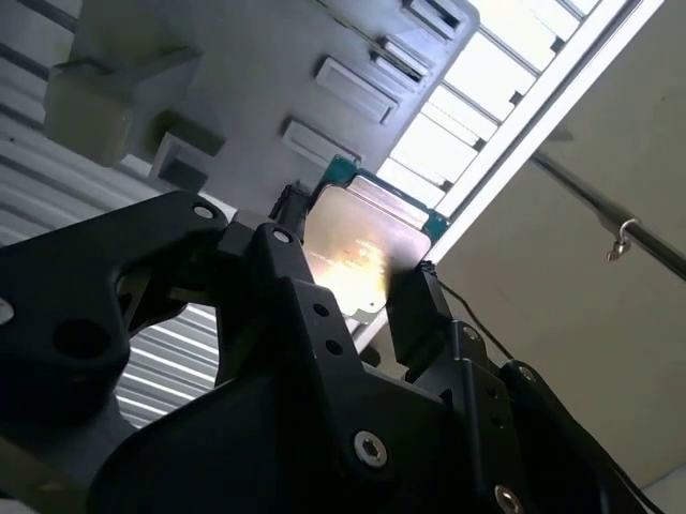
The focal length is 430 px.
Compute the depth of point (369, 146) in camera coordinates. Reply in plain English.
About 311 mm.

Not the pixel distance, the real one: how far is point (466, 275) from point (369, 146)? Reply in plain English.
It's about 1149 mm.

Depth of point (209, 267) from the viewer? Reply in plain English.
The depth is 102 mm.

If I'm looking through this camera, how far away is point (481, 55)? Reply in plain English.
I'd estimate 287 mm.

Estimate the distance between the camera and point (375, 40). Reply in plain English.
About 274 mm from the camera.

Of point (456, 116) and point (620, 308), is the latter farther from the camera? True or false?
true

